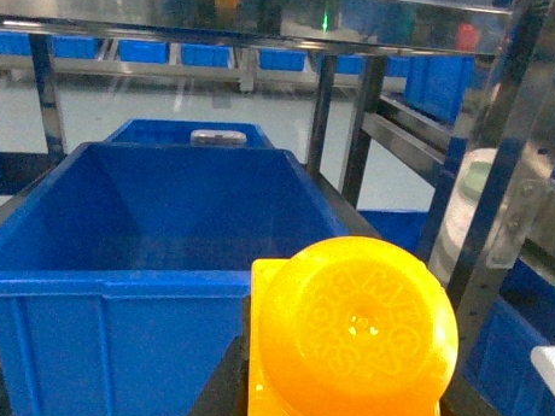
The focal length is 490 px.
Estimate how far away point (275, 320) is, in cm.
7.1
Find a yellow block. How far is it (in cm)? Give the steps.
Position in the image: (352, 326)
Opposite edges: (250, 379), (447, 385)
Apparent size = √((447 - 250)² + (385 - 379)²) = 197 px
True size ≈ 3.0 cm
Distance from the camera = focal length · true size / apparent size = 490 · 3.0 / 197 = 7.5 cm
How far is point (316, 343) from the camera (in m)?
0.07
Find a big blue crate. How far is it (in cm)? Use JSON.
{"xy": [111, 283], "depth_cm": 38.8}
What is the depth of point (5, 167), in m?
1.20
